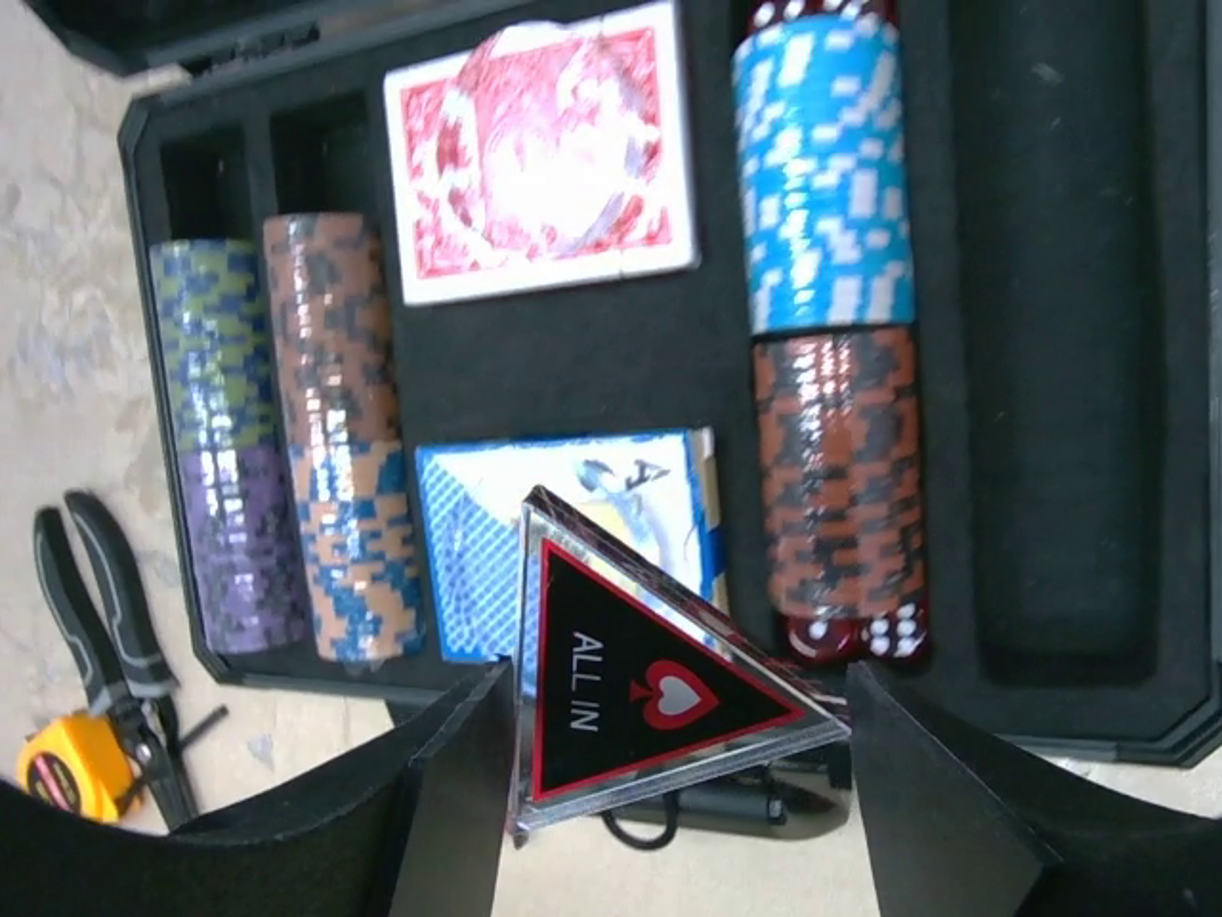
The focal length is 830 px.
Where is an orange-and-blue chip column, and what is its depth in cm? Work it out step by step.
Pixel: (342, 438)
Edges: (317, 215), (372, 664)
Size in pixels = √((372 - 317)² + (664 - 215)²) = 452 px
True size ≈ 13.5 cm
Depth = focal length · true size / size in pixels = 830 · 13.5 / 452 = 24.8 cm
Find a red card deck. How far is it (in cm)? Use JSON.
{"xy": [541, 151], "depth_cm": 21.5}
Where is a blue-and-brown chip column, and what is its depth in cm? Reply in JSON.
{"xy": [827, 323], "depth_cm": 18.8}
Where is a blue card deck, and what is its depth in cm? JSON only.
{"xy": [476, 545], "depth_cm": 23.6}
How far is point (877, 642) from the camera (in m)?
0.211
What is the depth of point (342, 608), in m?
0.253
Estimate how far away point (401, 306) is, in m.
0.248
